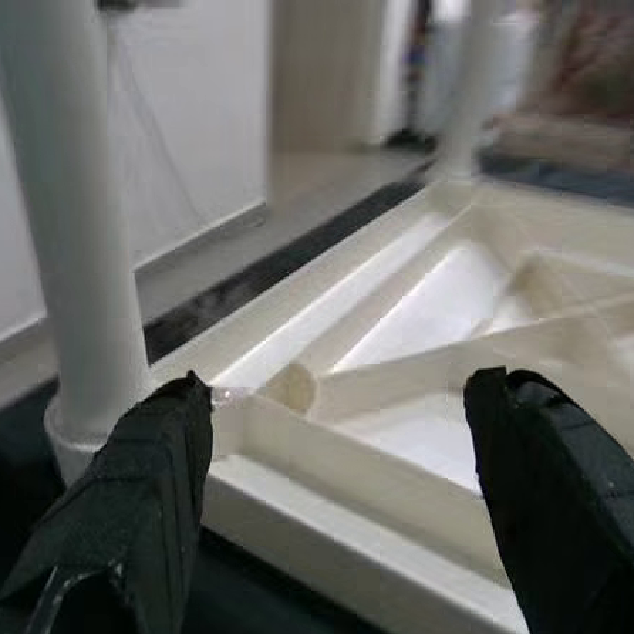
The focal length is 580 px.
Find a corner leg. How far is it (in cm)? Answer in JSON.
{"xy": [76, 212], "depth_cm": 20.0}
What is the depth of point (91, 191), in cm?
19.8
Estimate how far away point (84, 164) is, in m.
0.194
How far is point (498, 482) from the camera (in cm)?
9.0
